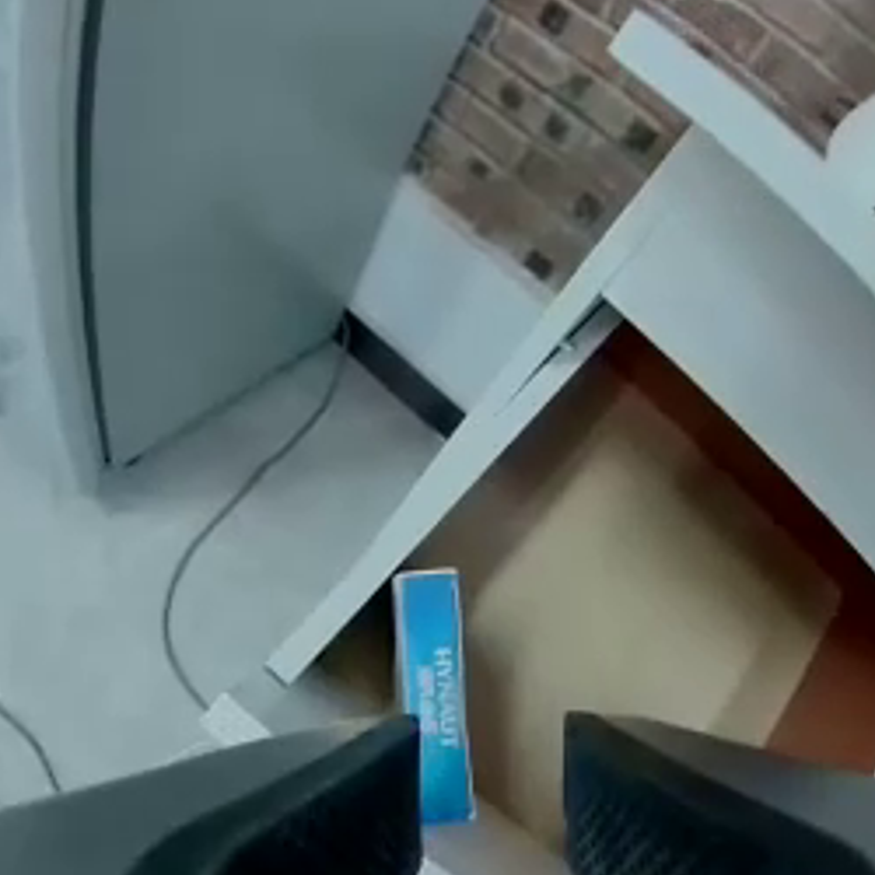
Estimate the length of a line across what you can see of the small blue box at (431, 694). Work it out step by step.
True size ≈ 8.2 cm
Edges: (424, 573), (440, 824)
Size in pixels = √((440 - 424)² + (824 - 573)²) = 252 px
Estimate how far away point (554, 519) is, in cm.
34.4
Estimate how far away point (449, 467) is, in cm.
22.6
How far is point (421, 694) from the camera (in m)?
0.156
